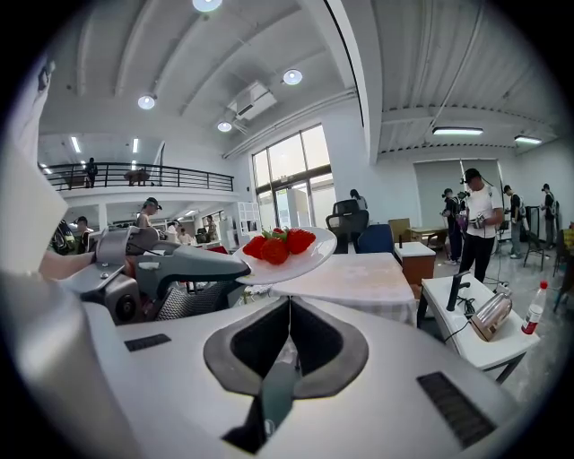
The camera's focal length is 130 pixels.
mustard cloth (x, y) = not in frame
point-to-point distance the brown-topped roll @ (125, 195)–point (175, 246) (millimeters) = not in the image
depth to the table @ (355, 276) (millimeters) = 634
